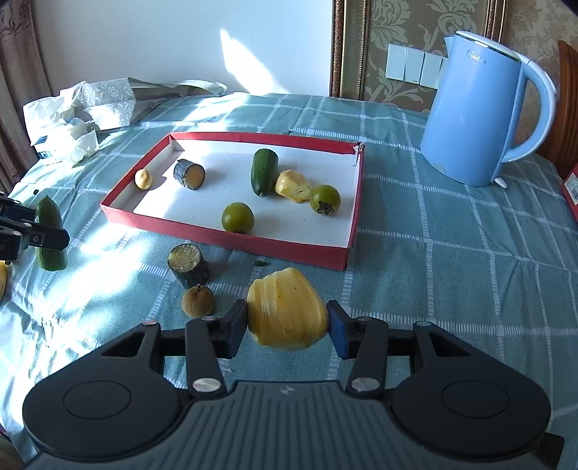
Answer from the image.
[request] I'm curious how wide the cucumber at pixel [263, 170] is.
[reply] Approx. 3.3 cm.
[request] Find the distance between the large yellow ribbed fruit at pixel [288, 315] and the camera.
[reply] Approx. 12.8 cm.
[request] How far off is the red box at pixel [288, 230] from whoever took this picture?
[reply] Approx. 29.5 cm.
